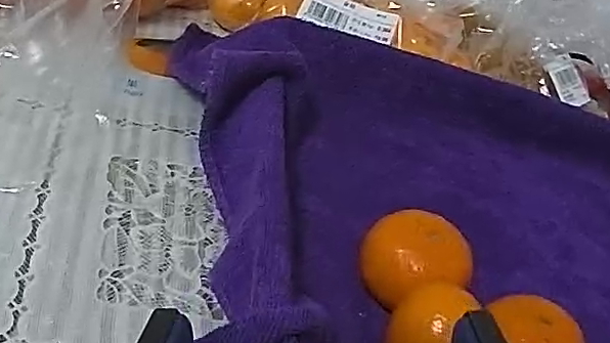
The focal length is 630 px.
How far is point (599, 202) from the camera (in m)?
0.339
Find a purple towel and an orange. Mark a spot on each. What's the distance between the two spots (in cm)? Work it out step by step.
Purple towel: at (323, 130), depth ≈ 30.2 cm
Orange: at (409, 250), depth ≈ 21.1 cm
Gap across the image ≈ 5.3 cm
Depth gap = 30.2 − 21.1 = 9.1 cm
Distance = √(gap across the image² + depth gap²) = √(5.3² + 9.1²) = 10.5 cm
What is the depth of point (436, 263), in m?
0.211
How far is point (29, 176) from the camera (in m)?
0.216
